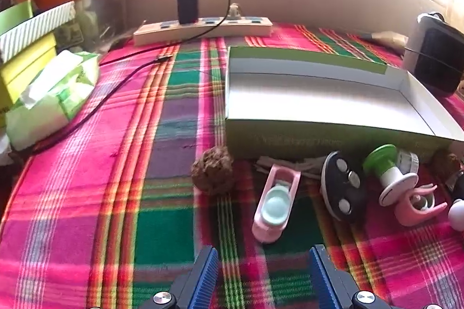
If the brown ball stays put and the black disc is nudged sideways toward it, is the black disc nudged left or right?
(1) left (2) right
1
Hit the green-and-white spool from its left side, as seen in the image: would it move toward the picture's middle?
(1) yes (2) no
2
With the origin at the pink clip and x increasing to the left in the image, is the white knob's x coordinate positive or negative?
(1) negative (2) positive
1
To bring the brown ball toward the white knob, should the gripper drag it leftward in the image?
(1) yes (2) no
2
